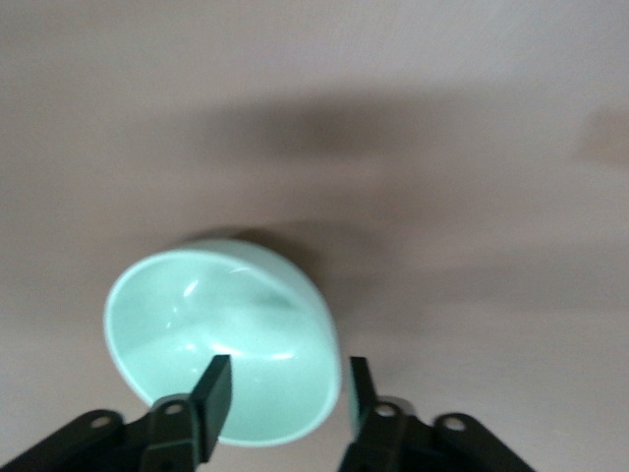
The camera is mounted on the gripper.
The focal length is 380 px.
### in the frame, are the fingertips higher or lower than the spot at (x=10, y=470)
The fingertips are higher in the frame.

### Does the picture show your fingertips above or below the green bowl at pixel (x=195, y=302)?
The fingertips appear below the green bowl at pixel (x=195, y=302) in the picture.

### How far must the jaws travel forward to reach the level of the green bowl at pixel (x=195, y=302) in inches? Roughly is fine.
The forward offset of the green bowl from the gripper's fingertips along the gripper's pointing direction is 3 inches.

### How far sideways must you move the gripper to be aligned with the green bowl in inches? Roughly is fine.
Measured sideways from the fingers, the position of the green bowl is 3 inches to the left.

